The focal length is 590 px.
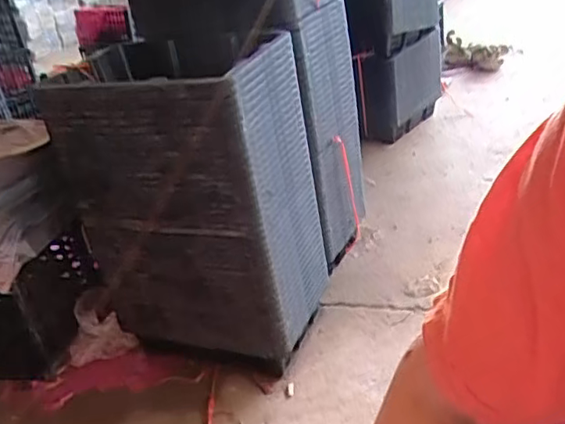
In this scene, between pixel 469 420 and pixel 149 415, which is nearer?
pixel 469 420

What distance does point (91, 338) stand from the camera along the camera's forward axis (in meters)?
1.295

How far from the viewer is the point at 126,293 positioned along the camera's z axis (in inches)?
46.20

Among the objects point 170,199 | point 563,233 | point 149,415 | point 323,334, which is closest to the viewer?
point 563,233

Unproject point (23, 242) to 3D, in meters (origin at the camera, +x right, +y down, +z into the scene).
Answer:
(-0.486, 0.058, 1.100)

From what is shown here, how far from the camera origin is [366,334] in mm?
1251

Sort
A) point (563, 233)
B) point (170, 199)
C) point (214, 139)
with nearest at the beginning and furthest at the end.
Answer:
point (563, 233), point (214, 139), point (170, 199)

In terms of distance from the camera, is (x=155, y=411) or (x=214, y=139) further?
(x=155, y=411)

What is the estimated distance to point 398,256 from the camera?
1498mm

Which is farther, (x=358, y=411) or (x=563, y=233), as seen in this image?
(x=358, y=411)

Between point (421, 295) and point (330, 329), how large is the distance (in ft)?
0.730

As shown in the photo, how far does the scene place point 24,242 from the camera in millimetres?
1104

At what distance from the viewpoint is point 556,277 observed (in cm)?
28.2

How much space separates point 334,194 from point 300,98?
0.267 metres

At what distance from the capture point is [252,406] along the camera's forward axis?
1103mm

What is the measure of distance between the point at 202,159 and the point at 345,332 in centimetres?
54.5

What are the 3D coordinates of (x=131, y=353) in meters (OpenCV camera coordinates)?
(-0.327, 0.305, 1.275)

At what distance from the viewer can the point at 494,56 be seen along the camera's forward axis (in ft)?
8.958

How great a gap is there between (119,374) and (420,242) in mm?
826

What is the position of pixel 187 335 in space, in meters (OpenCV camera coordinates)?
(-0.188, 0.243, 1.163)

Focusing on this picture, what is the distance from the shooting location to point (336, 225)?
137.2cm

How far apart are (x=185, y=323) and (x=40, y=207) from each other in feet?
1.227

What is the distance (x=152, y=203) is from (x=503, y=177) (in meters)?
0.784
